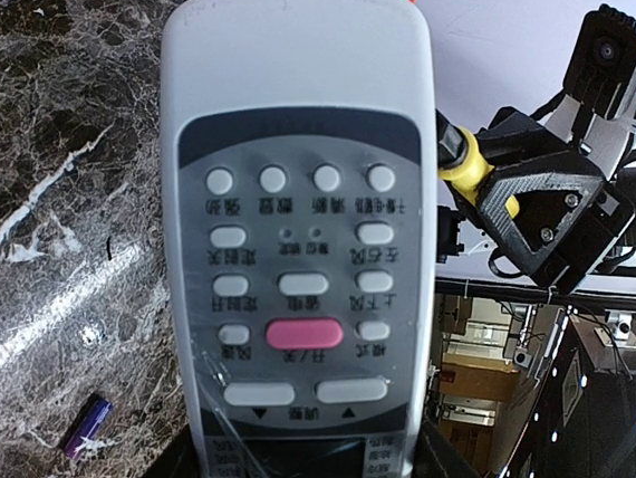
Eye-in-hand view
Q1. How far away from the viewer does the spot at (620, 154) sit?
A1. about 161 millimeters

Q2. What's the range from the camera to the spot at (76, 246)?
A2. about 175 millimeters

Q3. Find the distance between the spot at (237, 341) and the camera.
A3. about 70 millimeters

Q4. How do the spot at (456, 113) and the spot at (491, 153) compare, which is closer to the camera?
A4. the spot at (491, 153)

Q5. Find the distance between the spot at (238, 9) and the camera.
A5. about 63 millimeters

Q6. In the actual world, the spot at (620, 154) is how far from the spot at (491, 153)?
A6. about 96 millimeters

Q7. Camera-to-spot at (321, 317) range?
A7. about 71 millimeters

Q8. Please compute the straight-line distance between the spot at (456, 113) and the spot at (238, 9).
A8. about 718 millimeters

